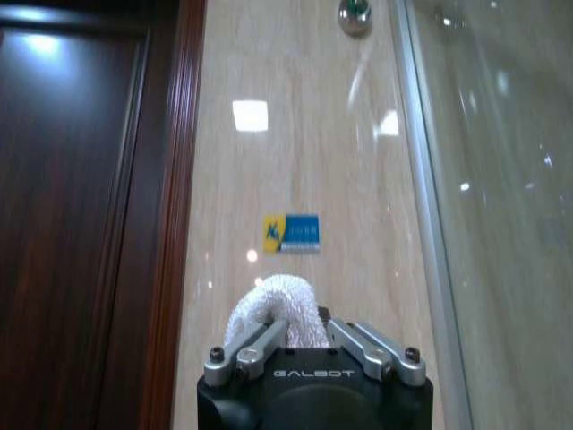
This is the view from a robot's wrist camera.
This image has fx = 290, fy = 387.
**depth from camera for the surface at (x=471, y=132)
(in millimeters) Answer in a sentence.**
The distance from the camera to the surface at (x=471, y=132) is 672 millimeters.

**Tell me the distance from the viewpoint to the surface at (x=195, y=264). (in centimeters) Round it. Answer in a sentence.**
The range from the camera to the surface at (x=195, y=264) is 59 centimeters.

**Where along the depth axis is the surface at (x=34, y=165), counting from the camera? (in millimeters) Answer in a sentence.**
The camera is separated from the surface at (x=34, y=165) by 725 millimeters.

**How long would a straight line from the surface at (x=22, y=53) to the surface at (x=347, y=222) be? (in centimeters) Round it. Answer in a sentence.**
The distance separating the surface at (x=22, y=53) and the surface at (x=347, y=222) is roughly 95 centimeters.

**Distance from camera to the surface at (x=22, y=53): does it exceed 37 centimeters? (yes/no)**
yes

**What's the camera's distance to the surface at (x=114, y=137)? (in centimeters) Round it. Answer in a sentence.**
The camera sees the surface at (x=114, y=137) at a depth of 76 centimeters.

